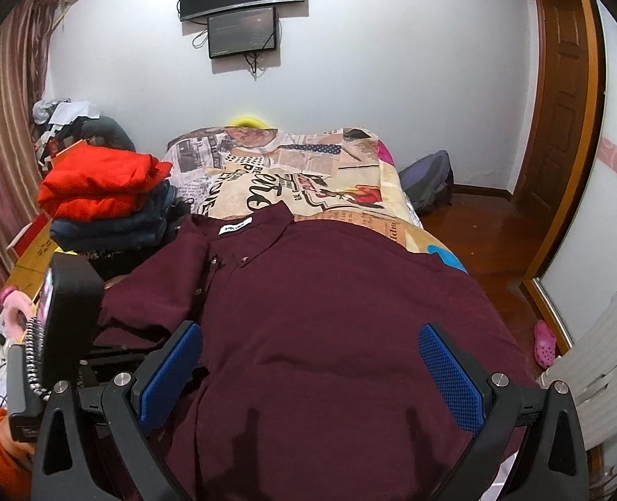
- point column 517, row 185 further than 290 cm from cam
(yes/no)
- No.
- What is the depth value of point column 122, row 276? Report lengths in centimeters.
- Approx. 42.2 cm.
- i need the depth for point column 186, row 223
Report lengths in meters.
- Approx. 0.374 m.
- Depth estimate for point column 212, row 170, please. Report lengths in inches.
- Approx. 25.1 in.
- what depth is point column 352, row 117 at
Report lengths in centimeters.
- Approx. 138.4 cm.
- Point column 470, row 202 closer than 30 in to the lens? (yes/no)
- No.
